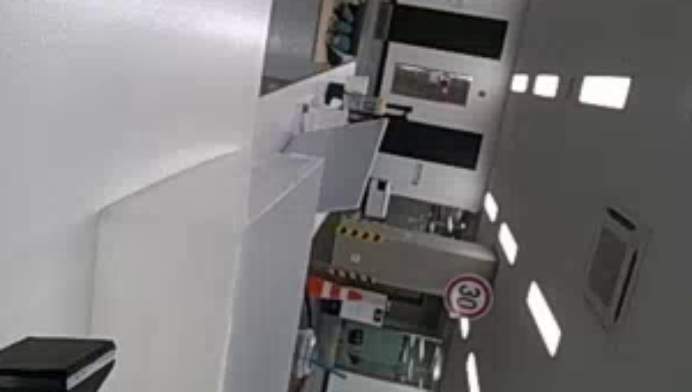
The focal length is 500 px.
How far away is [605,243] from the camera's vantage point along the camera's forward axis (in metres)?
4.142

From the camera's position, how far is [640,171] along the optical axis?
12.580 feet

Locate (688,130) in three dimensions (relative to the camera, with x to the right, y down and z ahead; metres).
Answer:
(2.263, -0.435, 3.218)

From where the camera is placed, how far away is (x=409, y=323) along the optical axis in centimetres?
1099.3

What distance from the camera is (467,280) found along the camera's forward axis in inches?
190.98

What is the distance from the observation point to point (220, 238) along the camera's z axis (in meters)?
0.306

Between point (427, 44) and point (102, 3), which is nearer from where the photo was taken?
point (102, 3)

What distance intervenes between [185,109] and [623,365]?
3959 millimetres

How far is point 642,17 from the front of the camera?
14.211ft

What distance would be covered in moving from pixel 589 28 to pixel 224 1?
6450 millimetres

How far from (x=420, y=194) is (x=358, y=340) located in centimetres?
341.9

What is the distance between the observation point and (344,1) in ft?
16.402

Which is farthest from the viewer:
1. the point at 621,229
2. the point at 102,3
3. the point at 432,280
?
the point at 432,280

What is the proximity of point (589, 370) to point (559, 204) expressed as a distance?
7.001 ft

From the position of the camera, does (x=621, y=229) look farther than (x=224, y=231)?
Yes

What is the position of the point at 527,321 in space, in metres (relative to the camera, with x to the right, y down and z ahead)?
(2.168, 1.502, 6.025)

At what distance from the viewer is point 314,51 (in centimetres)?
454.2

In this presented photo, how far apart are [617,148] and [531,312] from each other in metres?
2.403

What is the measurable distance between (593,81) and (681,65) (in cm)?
179.7

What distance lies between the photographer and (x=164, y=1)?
34.9 cm

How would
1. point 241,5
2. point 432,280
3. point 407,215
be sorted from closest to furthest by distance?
1. point 241,5
2. point 432,280
3. point 407,215

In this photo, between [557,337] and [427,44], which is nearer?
[557,337]

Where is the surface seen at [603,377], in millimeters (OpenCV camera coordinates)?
(1951, 1373, 3818)
